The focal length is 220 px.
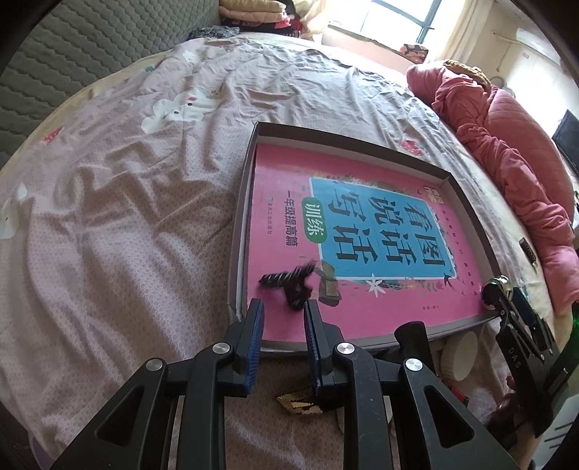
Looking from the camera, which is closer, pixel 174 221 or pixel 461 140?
pixel 174 221

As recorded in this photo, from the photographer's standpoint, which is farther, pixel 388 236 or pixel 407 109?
pixel 407 109

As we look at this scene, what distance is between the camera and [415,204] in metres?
0.25

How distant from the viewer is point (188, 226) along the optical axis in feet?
0.56

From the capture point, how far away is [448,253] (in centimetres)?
21.5

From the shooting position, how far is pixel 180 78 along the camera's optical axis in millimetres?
311

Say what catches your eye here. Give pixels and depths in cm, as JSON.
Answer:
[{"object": "pink book", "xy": [362, 216], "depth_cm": 21.1}, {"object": "black clip", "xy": [289, 283], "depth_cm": 15.4}, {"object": "shallow box", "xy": [250, 203], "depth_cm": 19.1}]

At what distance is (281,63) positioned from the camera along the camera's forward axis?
1.497 feet

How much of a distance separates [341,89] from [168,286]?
543mm

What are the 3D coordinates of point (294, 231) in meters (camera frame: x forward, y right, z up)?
(0.186, 0.007, 0.014)

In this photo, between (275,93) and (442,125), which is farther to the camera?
(442,125)

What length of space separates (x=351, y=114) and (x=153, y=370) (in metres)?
0.45

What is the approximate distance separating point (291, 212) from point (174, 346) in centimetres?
14.2

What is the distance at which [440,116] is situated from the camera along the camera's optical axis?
2.069 ft

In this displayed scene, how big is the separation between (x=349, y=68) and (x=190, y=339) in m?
0.84

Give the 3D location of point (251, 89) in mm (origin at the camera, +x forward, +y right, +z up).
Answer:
(340, -64, 298)

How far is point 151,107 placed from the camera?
9.84 inches

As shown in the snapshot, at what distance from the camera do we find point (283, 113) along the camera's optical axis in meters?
0.32
